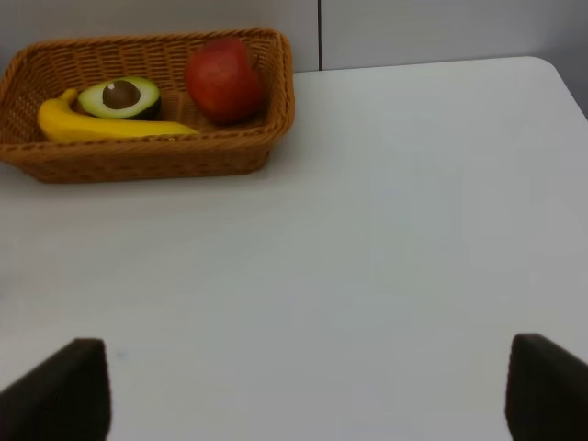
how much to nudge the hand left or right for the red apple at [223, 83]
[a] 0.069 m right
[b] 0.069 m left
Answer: b
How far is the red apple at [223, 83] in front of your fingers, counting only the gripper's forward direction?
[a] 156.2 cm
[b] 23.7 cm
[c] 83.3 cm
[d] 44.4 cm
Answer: d
